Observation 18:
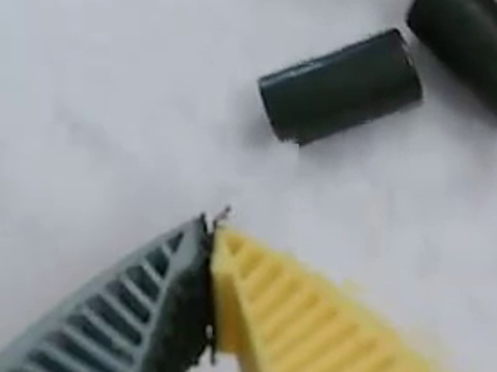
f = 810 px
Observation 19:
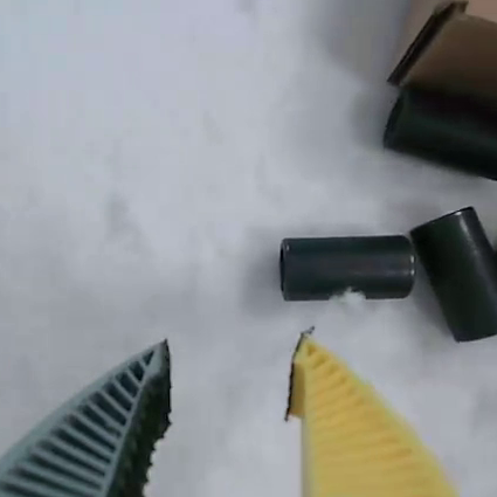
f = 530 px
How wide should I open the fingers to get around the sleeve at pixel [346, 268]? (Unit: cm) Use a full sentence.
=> The width across the sleeve at pixel [346, 268] works out to 1.5 centimetres.
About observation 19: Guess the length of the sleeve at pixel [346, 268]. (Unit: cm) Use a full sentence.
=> At its longest, the sleeve at pixel [346, 268] measures roughly 3.5 centimetres.
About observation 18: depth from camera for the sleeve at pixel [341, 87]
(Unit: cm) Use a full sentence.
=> The sleeve at pixel [341, 87] lies at roughly 17.7 centimetres from the camera.
